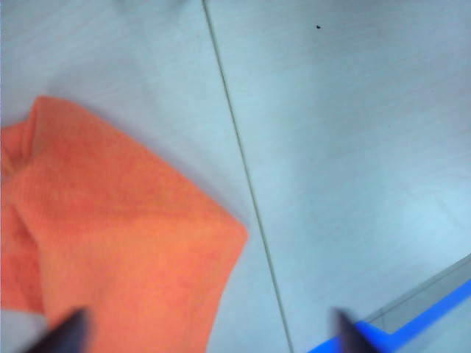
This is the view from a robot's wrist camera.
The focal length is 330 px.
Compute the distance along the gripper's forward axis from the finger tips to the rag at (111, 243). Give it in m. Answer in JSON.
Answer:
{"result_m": 0.116}
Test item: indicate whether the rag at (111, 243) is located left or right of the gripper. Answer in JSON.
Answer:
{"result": "left"}
